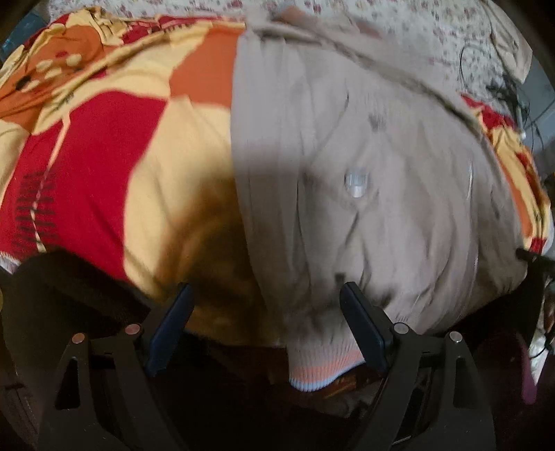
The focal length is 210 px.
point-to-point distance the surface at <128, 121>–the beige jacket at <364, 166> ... 0.181 m
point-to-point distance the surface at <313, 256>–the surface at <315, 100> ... 0.117 m
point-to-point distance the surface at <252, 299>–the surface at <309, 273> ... 0.040 m
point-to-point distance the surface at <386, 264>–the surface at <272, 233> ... 0.077 m
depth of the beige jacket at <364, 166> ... 0.132 m
